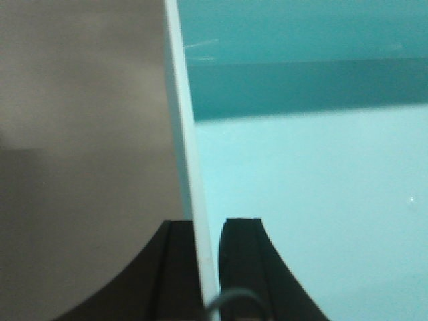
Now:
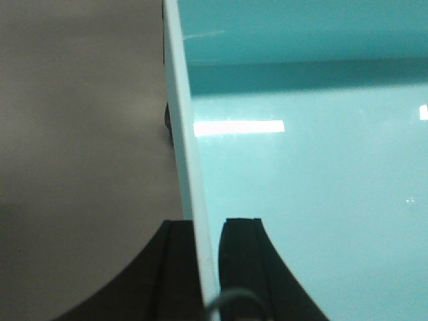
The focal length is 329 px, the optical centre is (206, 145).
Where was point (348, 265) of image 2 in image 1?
[373, 255]
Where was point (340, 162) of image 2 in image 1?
[367, 154]
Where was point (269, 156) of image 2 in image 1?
[297, 147]
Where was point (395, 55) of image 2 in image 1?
[420, 53]
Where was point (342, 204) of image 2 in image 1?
[368, 196]
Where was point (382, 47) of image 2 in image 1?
[409, 45]
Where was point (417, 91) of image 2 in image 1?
out of view
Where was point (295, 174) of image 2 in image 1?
[322, 165]
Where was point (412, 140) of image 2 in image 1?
out of view
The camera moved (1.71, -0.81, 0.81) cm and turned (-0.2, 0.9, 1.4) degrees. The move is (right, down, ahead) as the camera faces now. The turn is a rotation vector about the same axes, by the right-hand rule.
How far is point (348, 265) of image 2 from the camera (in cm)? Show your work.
Match in image 1: (373, 255)
Lens distortion: small
With the camera's turn undone = (373, 255) rotated by (0.2, -0.9, -1.4) degrees = (369, 249)
Parallax in x = 369 - 348 = 21 px
Pixels from centre = 369 - 206 = 163 px
Depth = (focal length × move right - pixels from centre × move ahead) / parallax = (329 × 1.71 - 163 × 0.81) / 21 = (562.59 - 132.03) / 21 = 430.56 / 21 = 20.5 cm
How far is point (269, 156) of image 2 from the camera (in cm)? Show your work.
Match in image 1: (297, 147)
Lens distortion: small
With the camera's turn undone = (297, 147) rotated by (0.2, -0.9, -1.4) degrees = (291, 144)
Parallax in x = 291 - 269 = 22 px
Pixels from centre = 291 - 206 = 85 px
Depth = (focal length × move right - pixels from centre × move ahead) / parallax = (329 × 1.71 - 85 × 0.81) / 22 = (562.59 - 68.85) / 22 = 493.74 / 22 = 22.4 cm
